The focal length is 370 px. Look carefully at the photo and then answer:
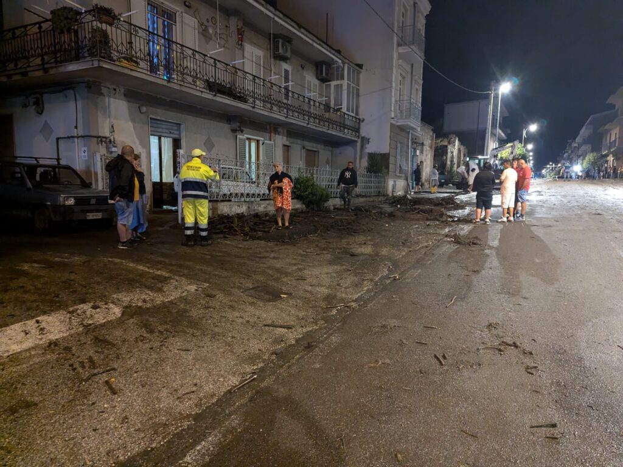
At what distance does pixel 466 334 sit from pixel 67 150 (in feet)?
39.2

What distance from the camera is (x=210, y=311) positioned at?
4.30 m

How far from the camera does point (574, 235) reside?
891 cm

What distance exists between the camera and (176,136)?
43.4ft

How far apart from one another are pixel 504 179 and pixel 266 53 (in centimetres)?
1214

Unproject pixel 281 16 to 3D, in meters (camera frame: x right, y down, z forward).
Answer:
(-1.29, -9.32, 15.85)

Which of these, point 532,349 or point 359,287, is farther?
point 359,287

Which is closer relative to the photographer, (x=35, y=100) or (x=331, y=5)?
(x=35, y=100)

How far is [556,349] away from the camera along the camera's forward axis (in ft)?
11.3

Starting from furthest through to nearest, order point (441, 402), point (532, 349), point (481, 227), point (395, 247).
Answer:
1. point (481, 227)
2. point (395, 247)
3. point (532, 349)
4. point (441, 402)

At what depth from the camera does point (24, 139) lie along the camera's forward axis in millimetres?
12000

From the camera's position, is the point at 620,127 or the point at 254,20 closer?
the point at 254,20

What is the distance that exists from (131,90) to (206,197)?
21.6ft

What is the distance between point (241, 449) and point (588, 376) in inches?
109

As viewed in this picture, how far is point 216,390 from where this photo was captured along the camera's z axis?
2.85m

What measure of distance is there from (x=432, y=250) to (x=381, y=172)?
1489 cm

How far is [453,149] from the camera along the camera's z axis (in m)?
37.3

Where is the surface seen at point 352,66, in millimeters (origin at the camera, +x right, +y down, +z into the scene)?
(2523, -10261, 22656)

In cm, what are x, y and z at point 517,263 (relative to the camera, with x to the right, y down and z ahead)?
(367, 54, 657)

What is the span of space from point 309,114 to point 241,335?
16853mm

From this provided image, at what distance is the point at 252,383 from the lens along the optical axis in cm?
295

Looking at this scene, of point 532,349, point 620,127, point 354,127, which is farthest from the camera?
point 620,127

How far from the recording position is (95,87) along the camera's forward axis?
10492 mm
